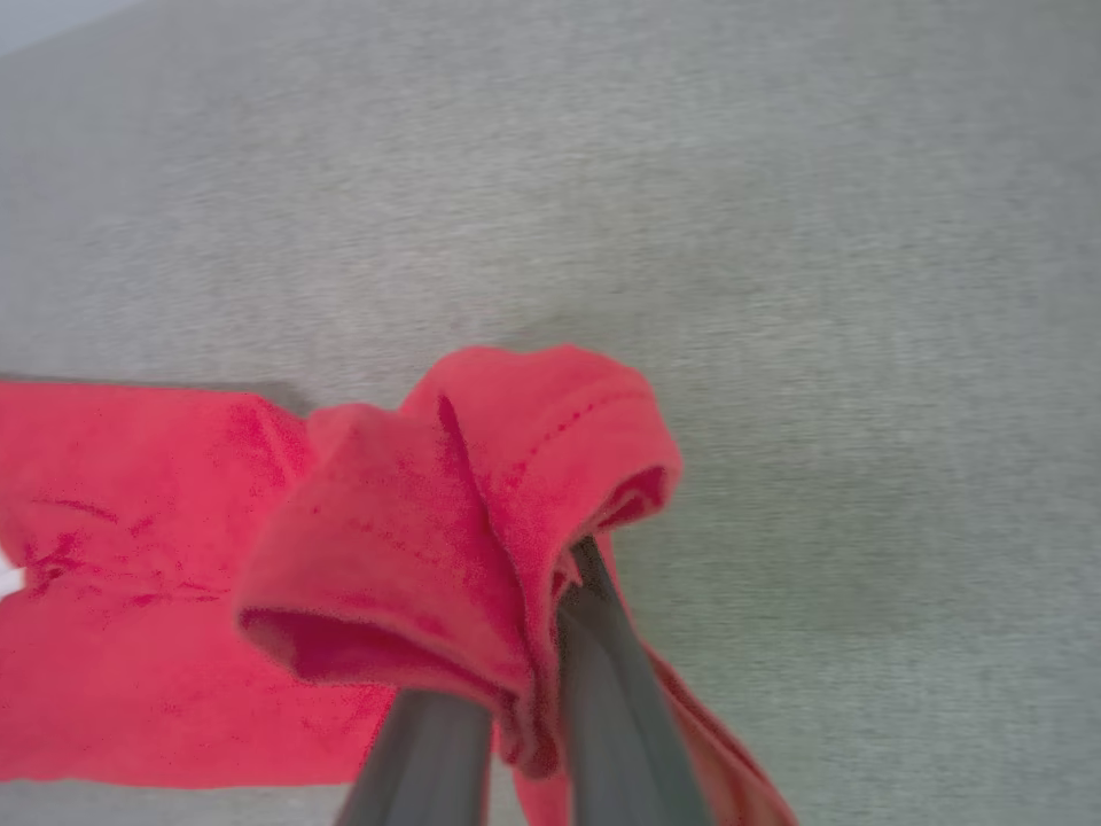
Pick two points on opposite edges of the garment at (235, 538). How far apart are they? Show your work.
True size ≈ 12.6 cm
Endpoints: (235, 394), (235, 784)
Apparent size = 784 - 394 = 390 px
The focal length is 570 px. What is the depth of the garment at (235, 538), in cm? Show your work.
Depth = focal length × true size / apparent size = 570 × 12.6 / 390 = 18.4 cm
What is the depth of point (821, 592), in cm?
16.0
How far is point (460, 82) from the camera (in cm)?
21.2
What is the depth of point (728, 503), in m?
0.167
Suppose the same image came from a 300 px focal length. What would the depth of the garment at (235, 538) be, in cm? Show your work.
Depth = focal length × true size / apparent size = 300 × 12.6 / 390 = 9.7 cm
